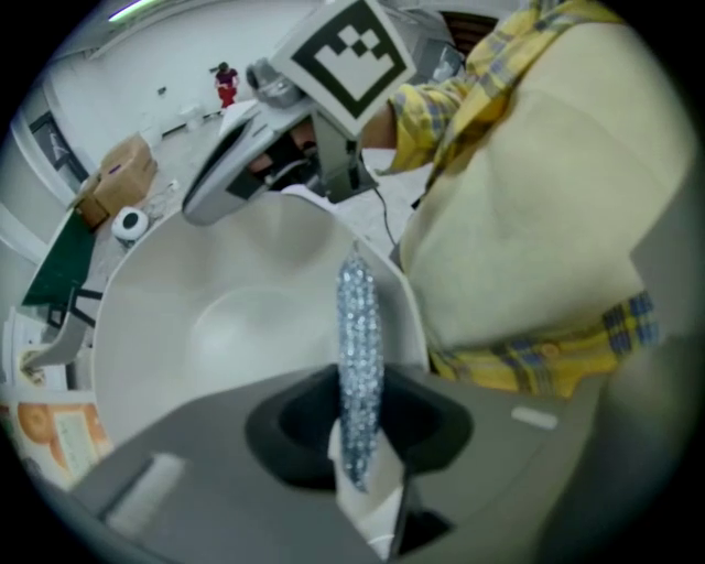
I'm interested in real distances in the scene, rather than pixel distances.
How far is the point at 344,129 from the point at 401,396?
14.1 cm

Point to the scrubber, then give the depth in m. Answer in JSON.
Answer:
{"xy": [358, 343], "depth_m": 0.086}

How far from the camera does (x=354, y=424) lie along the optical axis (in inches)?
2.91

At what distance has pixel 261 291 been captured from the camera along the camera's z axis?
18.7 centimetres

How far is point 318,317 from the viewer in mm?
183

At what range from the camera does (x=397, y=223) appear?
4.832 feet

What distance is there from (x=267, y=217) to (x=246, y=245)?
0.142 feet

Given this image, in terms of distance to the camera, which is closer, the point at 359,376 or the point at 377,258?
the point at 359,376

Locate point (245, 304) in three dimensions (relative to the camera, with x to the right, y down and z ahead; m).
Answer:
(-0.131, 0.026, 0.178)

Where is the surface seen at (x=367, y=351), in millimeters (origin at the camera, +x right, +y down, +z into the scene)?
(7, 37, 85)

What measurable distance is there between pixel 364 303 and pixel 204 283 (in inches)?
7.67

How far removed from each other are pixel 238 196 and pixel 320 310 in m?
0.14

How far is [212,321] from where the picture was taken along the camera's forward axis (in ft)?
0.53

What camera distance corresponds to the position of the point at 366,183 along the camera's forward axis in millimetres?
159

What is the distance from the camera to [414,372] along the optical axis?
0.08 metres

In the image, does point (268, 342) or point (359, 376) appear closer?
point (359, 376)

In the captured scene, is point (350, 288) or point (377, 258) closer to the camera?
point (350, 288)

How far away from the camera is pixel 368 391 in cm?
7.9
